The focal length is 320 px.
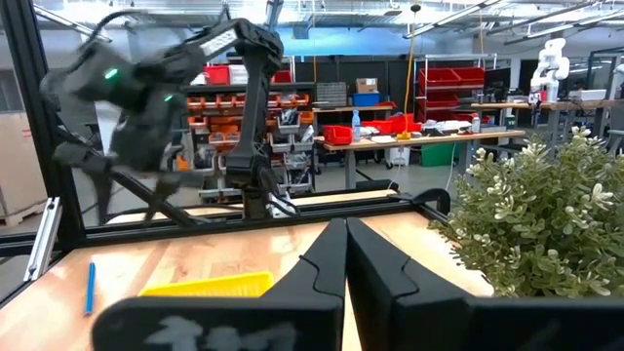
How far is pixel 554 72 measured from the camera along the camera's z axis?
2.989 metres

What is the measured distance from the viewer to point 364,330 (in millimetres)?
79

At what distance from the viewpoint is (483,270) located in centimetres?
28.2

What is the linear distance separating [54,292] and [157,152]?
275mm

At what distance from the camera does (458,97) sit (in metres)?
4.616

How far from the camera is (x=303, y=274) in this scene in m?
0.066

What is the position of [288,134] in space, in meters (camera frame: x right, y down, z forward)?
(-0.179, -0.300, 2.205)

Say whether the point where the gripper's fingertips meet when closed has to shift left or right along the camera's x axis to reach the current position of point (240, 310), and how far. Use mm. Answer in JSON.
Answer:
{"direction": "left", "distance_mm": 19}

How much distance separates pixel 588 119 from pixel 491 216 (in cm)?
442.6

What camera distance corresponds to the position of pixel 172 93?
444 millimetres

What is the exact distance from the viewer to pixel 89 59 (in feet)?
1.248

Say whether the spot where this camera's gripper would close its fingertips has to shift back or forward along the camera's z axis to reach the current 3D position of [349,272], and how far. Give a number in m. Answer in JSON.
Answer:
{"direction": "back", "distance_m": 0.022}

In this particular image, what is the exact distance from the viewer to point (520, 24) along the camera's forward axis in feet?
15.912

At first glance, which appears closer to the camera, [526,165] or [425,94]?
[526,165]

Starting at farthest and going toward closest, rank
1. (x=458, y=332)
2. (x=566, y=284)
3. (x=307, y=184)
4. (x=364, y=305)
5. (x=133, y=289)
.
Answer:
(x=307, y=184), (x=133, y=289), (x=566, y=284), (x=364, y=305), (x=458, y=332)

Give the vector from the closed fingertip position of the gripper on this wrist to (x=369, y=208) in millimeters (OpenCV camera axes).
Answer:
(115, 52, 607)

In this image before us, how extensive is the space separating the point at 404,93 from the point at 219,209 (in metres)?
4.432

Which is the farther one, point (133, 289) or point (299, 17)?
point (299, 17)

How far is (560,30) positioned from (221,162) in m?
5.527

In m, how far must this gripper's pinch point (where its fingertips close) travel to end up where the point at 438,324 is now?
0.067

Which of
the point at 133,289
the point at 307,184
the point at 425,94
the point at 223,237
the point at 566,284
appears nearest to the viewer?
the point at 566,284

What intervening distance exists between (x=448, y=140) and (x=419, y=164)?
2.152 metres

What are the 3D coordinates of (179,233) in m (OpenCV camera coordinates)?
(-0.272, 0.115, 0.638)

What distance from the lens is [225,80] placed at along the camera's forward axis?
7.162ft

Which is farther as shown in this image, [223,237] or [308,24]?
[308,24]

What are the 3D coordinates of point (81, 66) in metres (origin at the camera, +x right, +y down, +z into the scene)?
(-0.283, -0.134, 0.380)

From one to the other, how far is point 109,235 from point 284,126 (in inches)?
64.53
